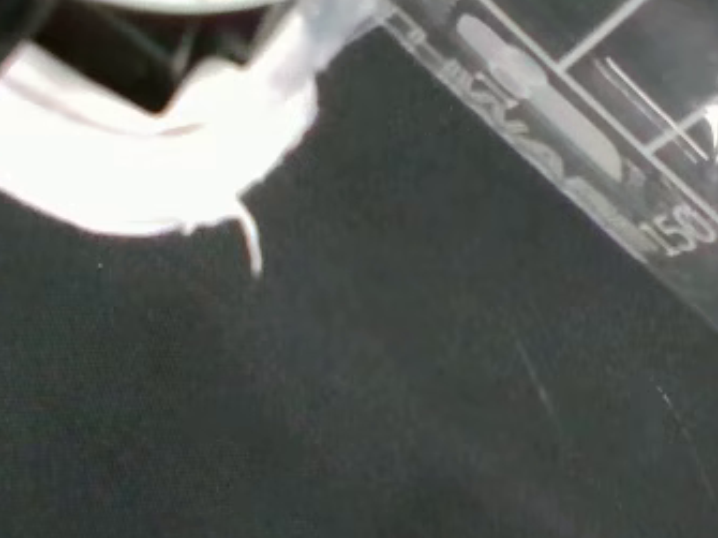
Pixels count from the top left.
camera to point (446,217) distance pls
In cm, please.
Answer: 27.3 centimetres
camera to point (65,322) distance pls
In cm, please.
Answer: 23.3 centimetres
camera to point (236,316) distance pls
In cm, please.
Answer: 24.8 centimetres
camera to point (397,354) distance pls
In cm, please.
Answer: 26.2 centimetres
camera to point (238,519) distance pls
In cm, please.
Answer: 24.2 centimetres
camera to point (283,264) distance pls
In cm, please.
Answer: 25.4 centimetres
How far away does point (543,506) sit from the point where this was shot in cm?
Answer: 27.2 centimetres
